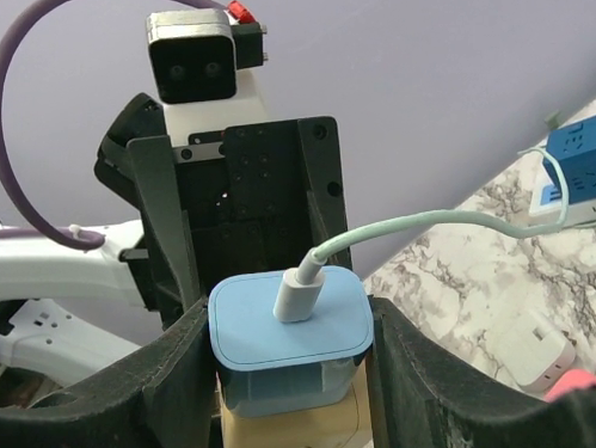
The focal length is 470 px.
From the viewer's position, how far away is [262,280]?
0.125m

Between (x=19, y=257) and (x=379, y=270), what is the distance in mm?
484

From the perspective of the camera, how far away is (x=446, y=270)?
0.603 m

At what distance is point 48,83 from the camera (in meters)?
0.636

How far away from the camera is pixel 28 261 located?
0.397m

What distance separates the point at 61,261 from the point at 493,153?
62.3cm

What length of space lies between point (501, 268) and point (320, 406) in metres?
0.450

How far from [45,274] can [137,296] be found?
8.6 cm

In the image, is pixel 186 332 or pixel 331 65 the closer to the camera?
pixel 186 332

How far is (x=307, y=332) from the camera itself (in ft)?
0.384

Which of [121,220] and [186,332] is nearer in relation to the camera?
[186,332]

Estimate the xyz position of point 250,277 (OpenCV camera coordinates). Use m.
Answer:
(-0.013, 0.015, 0.126)

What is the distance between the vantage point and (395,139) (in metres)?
0.712

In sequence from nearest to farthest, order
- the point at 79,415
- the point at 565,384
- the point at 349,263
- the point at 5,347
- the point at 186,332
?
the point at 79,415 → the point at 186,332 → the point at 349,263 → the point at 565,384 → the point at 5,347

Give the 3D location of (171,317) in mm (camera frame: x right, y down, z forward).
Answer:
(-65, 48, 242)

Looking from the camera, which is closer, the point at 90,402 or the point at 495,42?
the point at 90,402

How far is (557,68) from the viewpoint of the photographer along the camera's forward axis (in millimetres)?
692

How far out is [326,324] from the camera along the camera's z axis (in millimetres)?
118

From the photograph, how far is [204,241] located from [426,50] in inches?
21.46

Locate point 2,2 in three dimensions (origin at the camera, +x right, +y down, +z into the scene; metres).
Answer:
(-0.362, -0.271, 0.603)

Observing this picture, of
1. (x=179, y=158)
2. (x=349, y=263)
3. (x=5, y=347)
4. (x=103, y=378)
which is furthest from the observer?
(x=5, y=347)

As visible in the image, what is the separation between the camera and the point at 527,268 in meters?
0.503

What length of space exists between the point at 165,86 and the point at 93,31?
0.456 meters
